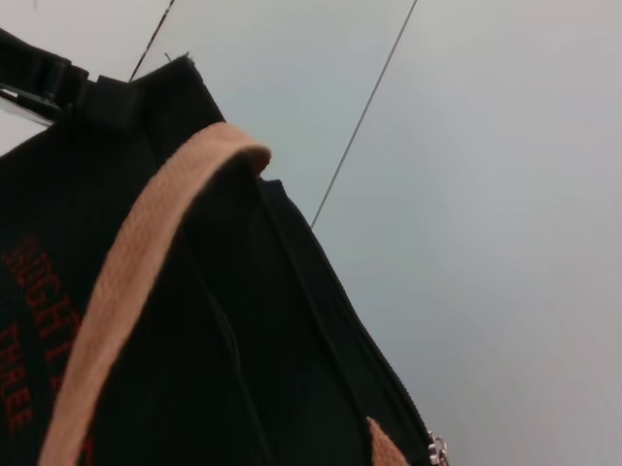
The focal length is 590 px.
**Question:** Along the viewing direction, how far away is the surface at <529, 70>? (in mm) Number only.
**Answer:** 573

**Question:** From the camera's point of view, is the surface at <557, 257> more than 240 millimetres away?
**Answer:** yes

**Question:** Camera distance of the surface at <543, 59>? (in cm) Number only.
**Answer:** 57.1

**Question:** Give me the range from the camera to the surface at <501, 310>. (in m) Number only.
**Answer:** 0.498

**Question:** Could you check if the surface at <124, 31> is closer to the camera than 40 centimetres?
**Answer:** no

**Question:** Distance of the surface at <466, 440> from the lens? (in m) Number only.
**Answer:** 0.469

